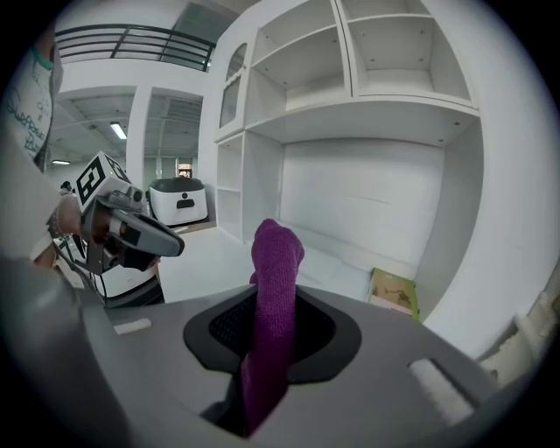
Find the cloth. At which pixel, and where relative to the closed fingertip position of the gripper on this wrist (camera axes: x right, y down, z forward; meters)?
(276,281), offset (0.006, -0.014, -0.027)

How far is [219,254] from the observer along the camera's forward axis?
1.695ft

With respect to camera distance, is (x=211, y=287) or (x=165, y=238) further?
(x=211, y=287)

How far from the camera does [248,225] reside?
0.610 metres

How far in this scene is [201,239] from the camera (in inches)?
24.39

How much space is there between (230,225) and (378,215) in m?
0.779

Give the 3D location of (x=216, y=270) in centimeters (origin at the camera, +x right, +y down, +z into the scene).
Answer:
(-21.3, 17.7, 41.7)

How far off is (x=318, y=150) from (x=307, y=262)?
48.2 cm

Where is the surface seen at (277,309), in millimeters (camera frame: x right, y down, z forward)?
(0, 54, 71)

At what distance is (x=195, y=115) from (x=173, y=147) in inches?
92.24

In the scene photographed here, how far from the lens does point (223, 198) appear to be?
754 millimetres

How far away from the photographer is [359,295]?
0.341m

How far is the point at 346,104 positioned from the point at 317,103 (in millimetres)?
75

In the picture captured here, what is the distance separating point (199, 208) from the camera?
1.185 m

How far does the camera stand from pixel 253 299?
0.270 ft

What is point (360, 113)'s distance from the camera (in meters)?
0.252

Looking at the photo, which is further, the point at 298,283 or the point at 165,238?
the point at 298,283
